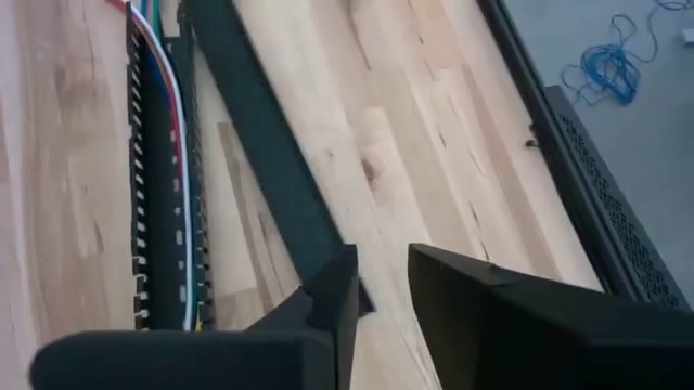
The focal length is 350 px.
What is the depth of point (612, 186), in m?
0.762
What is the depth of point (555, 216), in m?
0.399
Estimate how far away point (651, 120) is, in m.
1.649
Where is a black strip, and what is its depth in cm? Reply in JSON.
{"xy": [311, 237], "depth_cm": 33.7}
